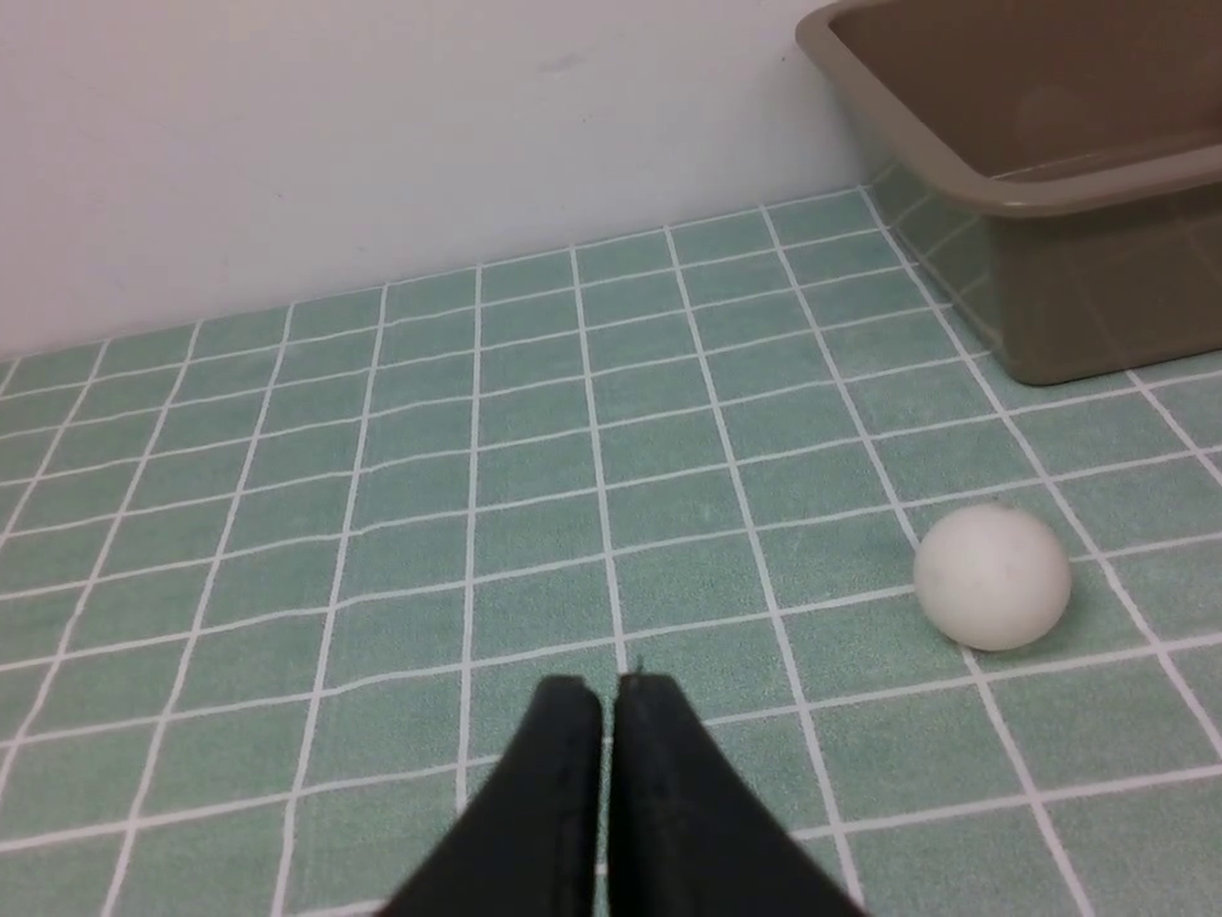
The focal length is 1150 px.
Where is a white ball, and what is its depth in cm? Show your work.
Pixel: (990, 558)
Opposite edges: (992, 502), (992, 650)
Size in pixels = 650 - 502 = 148 px
Actual size: about 4.0 cm
Distance = focal length * actual size / size in pixels = 1150 * 4.0 / 148 = 31.1 cm
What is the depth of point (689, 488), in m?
0.394
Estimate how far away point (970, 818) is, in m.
0.277
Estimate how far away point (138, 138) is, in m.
0.511
